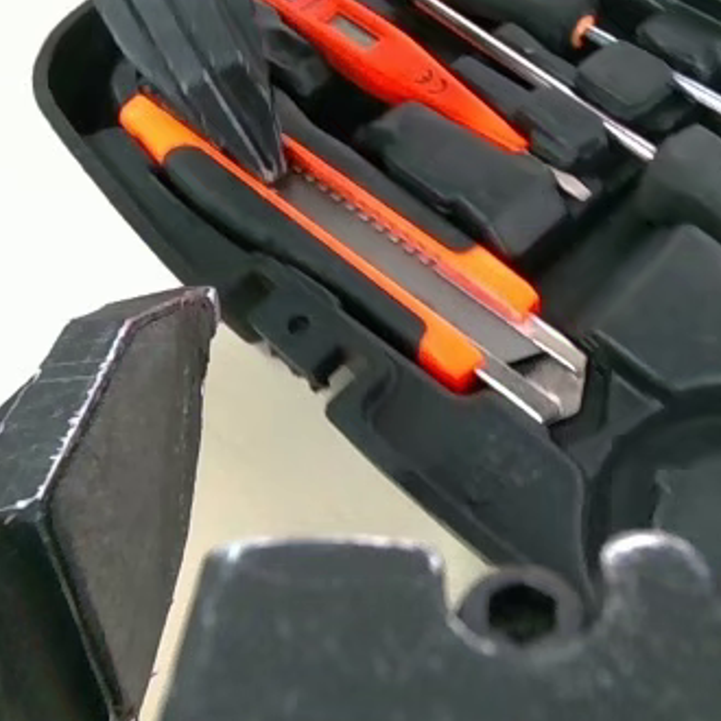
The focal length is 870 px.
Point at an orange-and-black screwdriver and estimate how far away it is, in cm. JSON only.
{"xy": [372, 53], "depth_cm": 22.3}
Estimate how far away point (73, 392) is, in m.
0.068
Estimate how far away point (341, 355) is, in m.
0.173
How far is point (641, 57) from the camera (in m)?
0.210
